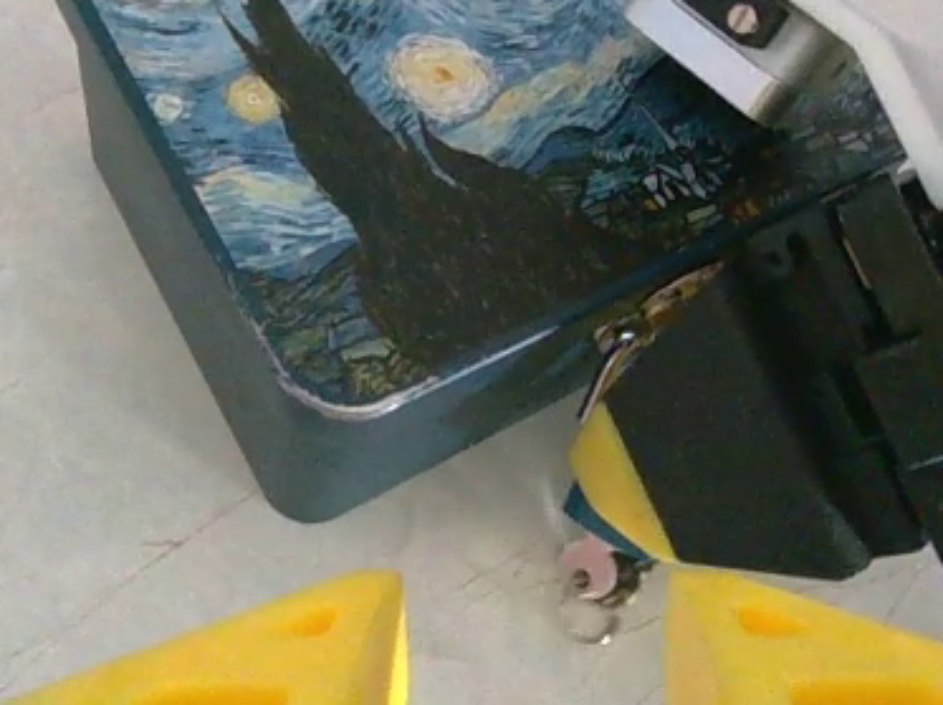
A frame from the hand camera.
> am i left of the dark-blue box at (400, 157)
Nope.
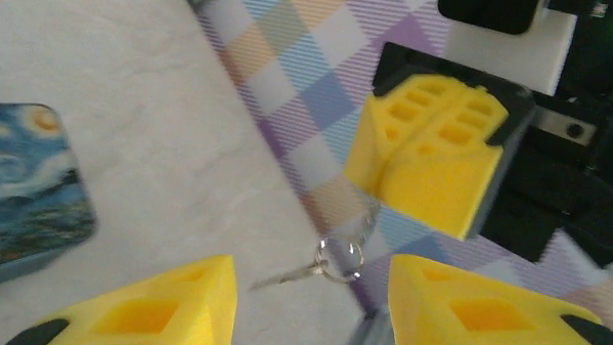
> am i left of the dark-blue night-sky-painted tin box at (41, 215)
Nope.
